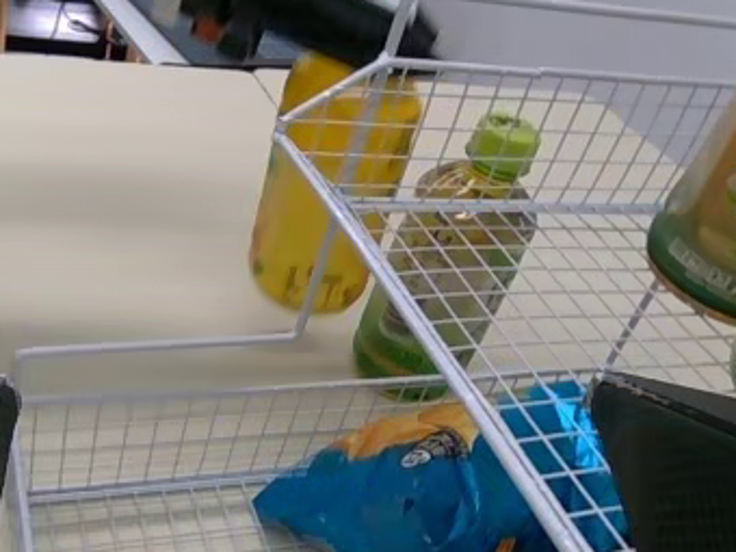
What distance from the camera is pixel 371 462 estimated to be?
0.29 meters

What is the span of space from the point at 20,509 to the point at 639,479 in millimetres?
230

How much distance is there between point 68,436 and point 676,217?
258 millimetres

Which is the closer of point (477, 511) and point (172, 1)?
point (477, 511)

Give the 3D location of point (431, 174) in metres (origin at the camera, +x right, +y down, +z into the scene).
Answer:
(0.028, -0.046, 0.399)

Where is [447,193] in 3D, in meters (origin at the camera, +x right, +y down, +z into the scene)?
(0.033, -0.036, 0.383)

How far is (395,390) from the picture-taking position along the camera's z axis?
0.44m

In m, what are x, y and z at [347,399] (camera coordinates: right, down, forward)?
(-0.011, 0.062, 0.428)

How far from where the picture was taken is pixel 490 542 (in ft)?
0.87

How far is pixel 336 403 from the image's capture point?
0.42m

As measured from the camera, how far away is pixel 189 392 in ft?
1.07

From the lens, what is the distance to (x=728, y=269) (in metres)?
0.29

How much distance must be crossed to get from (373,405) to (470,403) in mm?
250

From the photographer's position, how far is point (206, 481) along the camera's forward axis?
1.187 ft

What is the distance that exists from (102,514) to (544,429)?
17.8 cm

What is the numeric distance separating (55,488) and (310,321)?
0.593 feet

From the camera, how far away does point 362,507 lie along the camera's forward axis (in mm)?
286

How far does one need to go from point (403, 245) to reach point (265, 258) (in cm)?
7.2

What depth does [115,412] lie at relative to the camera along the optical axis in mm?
378
